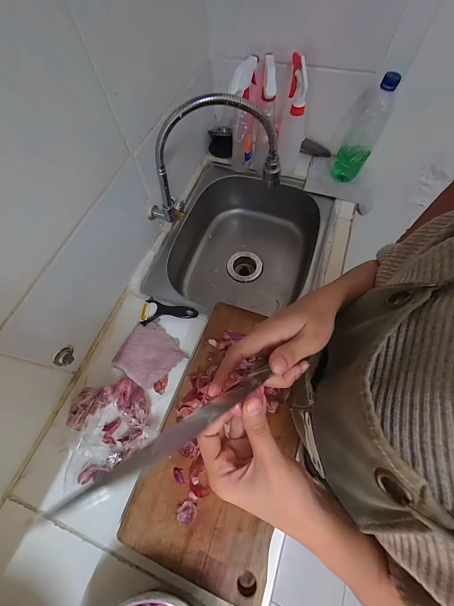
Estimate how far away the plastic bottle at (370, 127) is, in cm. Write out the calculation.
Endpoints: (397, 72), (338, 181)
True size: about 29.6 cm
Size in the image = sqrt((397 - 338)^2 + (181 - 72)^2) = 124 px
Focal length: about 250 px
Depth = focal length * true size / size in the image = 250 * 29.6 / 124 = 59.7 cm
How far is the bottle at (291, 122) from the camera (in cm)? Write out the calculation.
Endpoints: (302, 54), (285, 176)
True size: about 30.8 cm
Size in the image = sqrt((302 - 285)^2 + (176 - 54)^2) = 123 px
Depth = focal length * true size / size in the image = 250 * 30.8 / 123 = 62.6 cm
